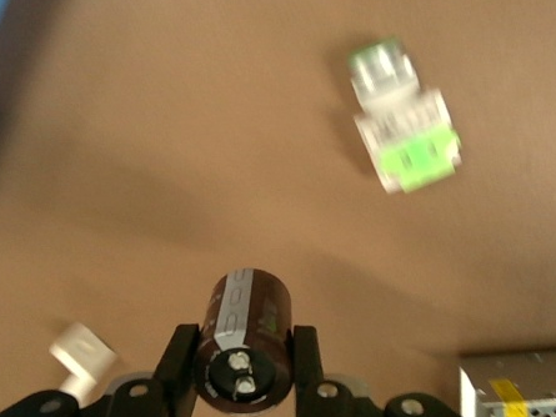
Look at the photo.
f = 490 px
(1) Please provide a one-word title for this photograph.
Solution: Components
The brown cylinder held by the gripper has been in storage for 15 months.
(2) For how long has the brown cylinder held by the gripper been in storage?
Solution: 15 months
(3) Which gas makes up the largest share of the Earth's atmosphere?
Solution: Nitrogen
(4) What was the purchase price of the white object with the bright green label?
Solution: The photo does not reveal its purchase price.
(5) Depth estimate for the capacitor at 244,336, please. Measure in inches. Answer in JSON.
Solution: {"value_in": 5.5}
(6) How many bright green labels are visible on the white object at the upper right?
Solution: One label
